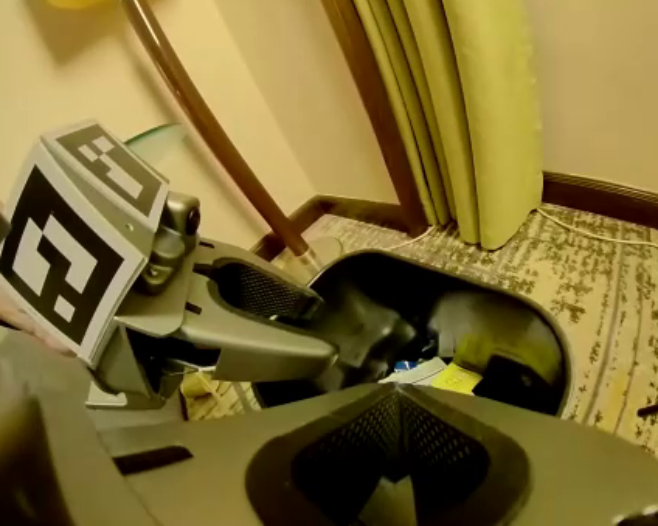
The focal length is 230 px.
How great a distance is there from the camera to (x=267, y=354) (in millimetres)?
125

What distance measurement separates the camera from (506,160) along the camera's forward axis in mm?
363

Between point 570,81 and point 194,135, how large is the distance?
3.831ft

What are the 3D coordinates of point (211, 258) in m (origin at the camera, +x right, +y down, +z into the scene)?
(-0.084, -0.003, 0.168)

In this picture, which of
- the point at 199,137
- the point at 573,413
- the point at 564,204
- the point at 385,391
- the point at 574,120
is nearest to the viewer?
the point at 385,391

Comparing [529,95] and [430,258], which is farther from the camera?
[430,258]

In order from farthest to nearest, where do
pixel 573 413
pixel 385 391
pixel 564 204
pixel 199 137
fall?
pixel 199 137 > pixel 564 204 > pixel 573 413 > pixel 385 391

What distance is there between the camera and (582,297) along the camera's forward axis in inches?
12.10

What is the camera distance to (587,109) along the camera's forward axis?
27.1cm

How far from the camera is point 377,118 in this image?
51.5 cm

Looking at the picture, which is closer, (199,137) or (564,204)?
(564,204)

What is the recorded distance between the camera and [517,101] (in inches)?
12.11

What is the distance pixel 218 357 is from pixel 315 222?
41.78 inches

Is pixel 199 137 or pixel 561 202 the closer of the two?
pixel 561 202

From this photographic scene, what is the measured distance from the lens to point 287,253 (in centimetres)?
106.6

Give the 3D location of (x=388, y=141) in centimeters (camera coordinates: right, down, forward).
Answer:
(14.0, -31.4, 55.0)

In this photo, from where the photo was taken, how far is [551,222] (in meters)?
0.46

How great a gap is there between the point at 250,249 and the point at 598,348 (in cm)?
119.8

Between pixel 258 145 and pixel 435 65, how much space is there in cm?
79.9

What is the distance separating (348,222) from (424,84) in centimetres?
64.1

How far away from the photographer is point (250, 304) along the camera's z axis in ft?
0.64

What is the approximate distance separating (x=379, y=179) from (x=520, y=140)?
425mm

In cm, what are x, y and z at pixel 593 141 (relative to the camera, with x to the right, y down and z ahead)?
(62.8, -32.0, 30.2)
